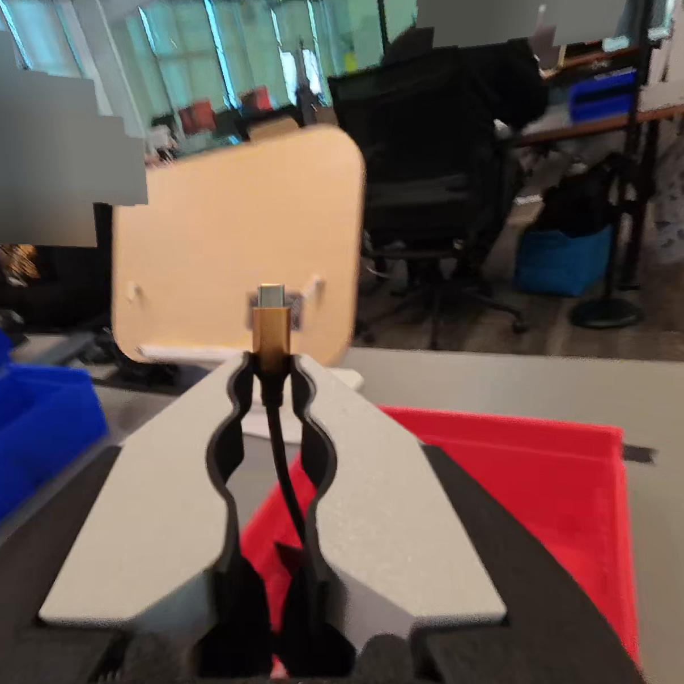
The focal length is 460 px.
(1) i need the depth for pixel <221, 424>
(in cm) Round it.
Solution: It's 10 cm away.
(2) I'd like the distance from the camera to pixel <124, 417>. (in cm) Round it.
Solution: Approximately 66 cm.
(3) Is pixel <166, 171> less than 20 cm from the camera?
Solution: nope
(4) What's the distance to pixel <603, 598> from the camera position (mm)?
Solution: 257 mm from the camera.
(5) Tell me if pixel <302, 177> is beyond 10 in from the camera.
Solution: yep
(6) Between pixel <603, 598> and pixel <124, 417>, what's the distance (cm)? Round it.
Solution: Roughly 63 cm in a straight line.
